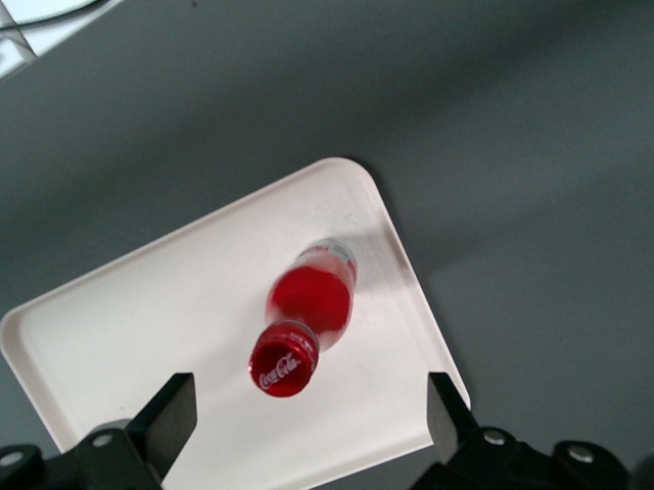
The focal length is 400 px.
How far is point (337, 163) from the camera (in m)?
0.318
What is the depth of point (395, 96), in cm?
30.9
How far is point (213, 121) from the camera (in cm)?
31.9
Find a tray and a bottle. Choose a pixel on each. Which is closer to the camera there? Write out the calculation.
Tray: at (92, 347), depth ≈ 35.9 cm
Bottle: at (310, 298), depth ≈ 21.6 cm
Compare the depths: 21.6 < 35.9
Answer: bottle
